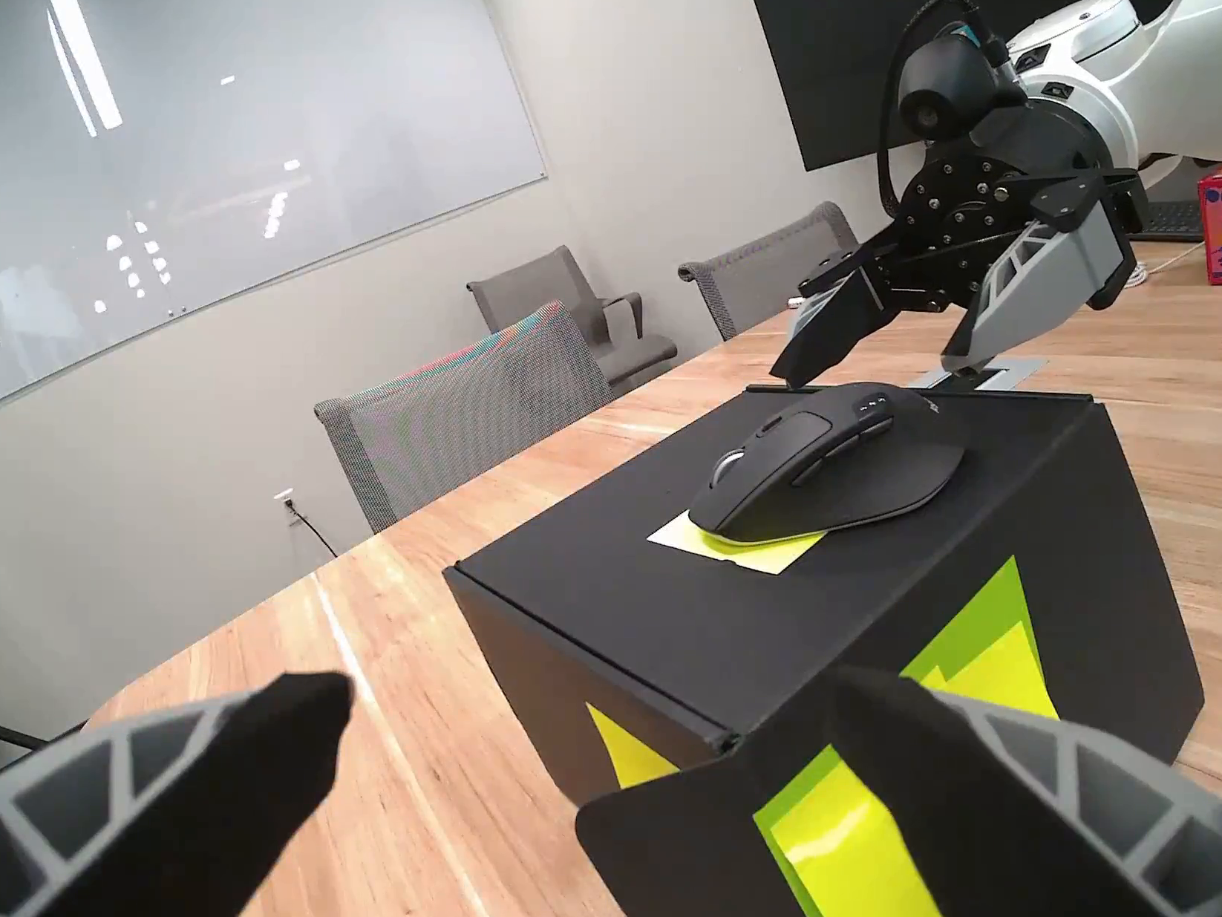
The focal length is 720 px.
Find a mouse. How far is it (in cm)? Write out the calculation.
Position in the image: (775, 487)
Edges: (705, 486), (925, 437)
Apparent size = √((925 − 705)² + (486 − 437)²) = 225 px
Actual size ≈ 8.8 cm
Distance from the camera = focal length × actual size / apparent size = 720 × 8.8 / 225 = 28.2 cm
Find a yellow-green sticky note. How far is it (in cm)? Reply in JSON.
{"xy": [834, 840], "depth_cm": 19.1}
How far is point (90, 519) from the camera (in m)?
2.258
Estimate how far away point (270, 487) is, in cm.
251.3
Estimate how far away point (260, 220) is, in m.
2.363
